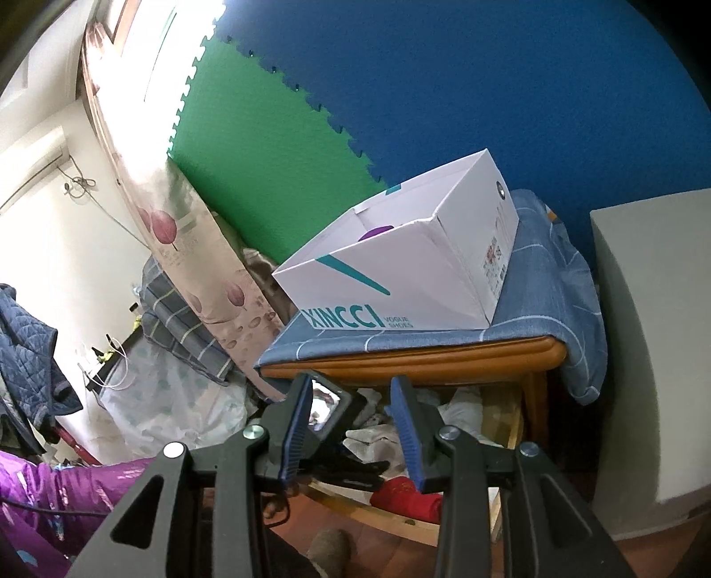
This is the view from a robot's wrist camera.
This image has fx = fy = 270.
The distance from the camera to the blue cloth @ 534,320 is 18.8 cm.
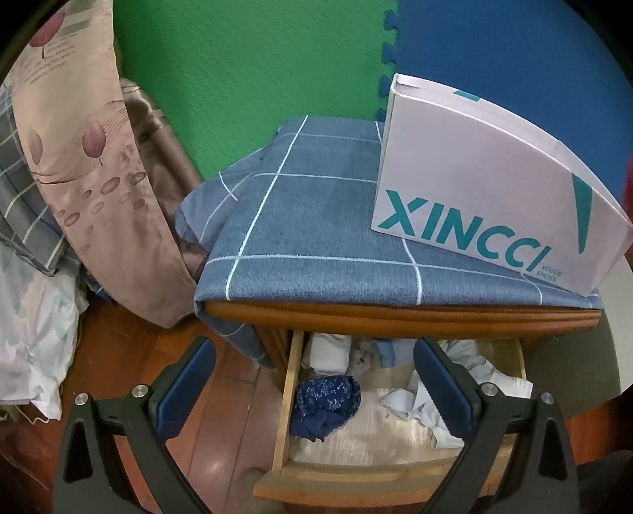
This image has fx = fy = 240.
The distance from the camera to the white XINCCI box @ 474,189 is 13.6 cm.
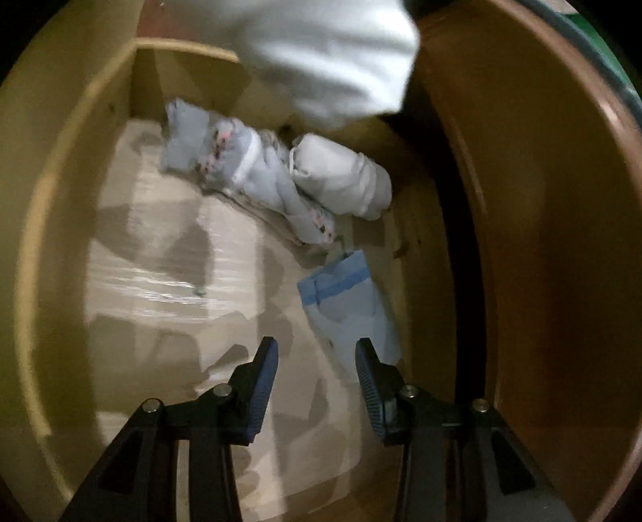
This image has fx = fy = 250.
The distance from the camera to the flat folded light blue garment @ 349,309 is 18.7 cm.
